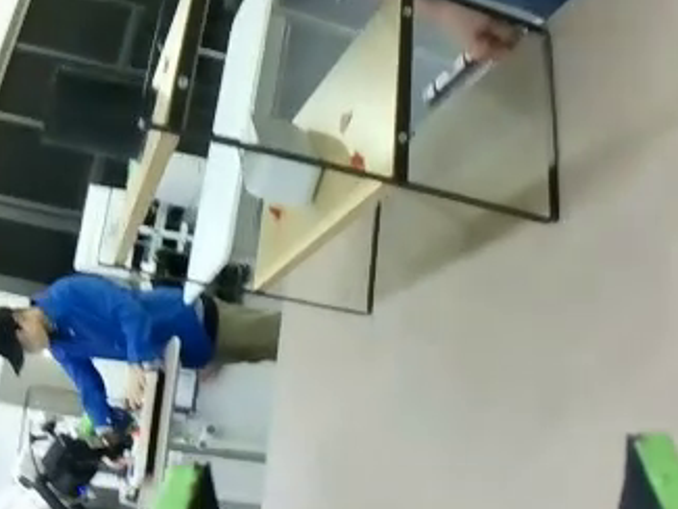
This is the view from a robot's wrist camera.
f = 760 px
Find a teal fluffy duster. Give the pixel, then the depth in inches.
I don't see a teal fluffy duster.
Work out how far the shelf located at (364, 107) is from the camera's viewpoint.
around 26.5 in
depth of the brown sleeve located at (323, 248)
I can't see the brown sleeve here.
